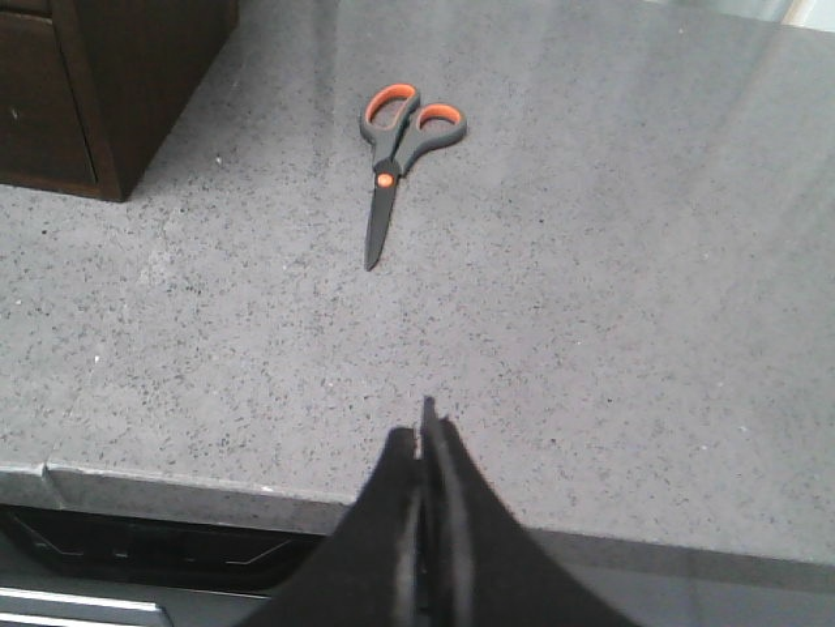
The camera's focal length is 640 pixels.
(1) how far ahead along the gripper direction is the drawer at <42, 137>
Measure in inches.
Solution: About 10.5 inches, forward only.
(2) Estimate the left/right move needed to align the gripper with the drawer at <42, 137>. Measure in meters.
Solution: Estimate: 0.210 meters left.
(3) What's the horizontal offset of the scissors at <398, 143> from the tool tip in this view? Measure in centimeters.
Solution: From here, 1.7 centimeters left.
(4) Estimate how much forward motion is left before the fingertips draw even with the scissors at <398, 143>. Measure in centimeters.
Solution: I'd say 38.0 centimeters.
